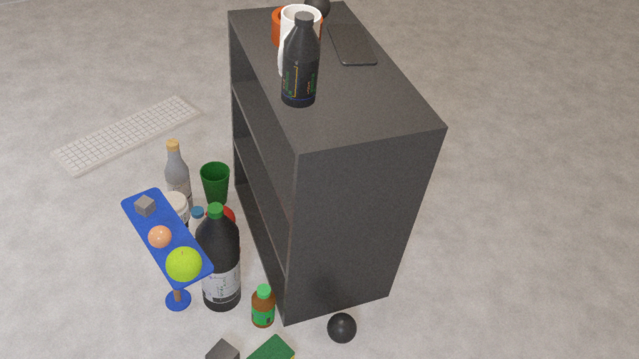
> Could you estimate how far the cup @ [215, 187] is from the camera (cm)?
130
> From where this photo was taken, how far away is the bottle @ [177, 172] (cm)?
123
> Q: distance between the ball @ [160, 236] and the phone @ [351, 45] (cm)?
52
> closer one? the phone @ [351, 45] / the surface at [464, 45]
phone @ [351, 45]
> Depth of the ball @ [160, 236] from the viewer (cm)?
93
